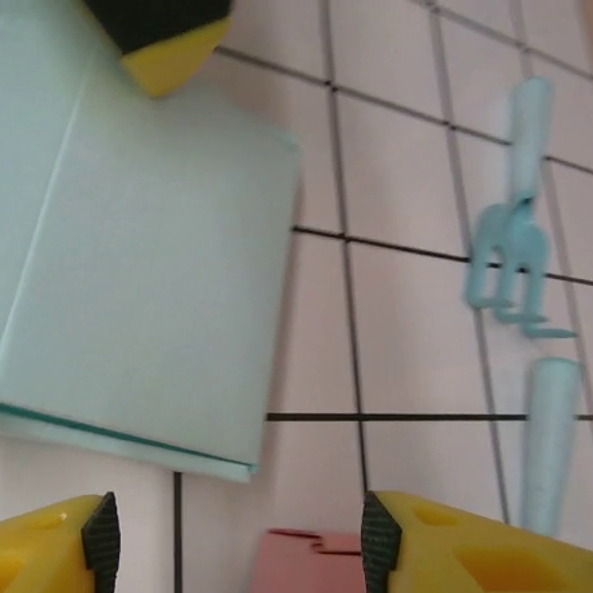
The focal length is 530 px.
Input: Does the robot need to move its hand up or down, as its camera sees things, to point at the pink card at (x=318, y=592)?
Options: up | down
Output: down
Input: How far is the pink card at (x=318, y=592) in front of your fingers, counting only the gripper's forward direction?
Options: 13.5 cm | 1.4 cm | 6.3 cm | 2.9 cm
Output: 6.3 cm
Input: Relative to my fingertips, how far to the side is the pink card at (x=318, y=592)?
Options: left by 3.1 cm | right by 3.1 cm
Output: right by 3.1 cm
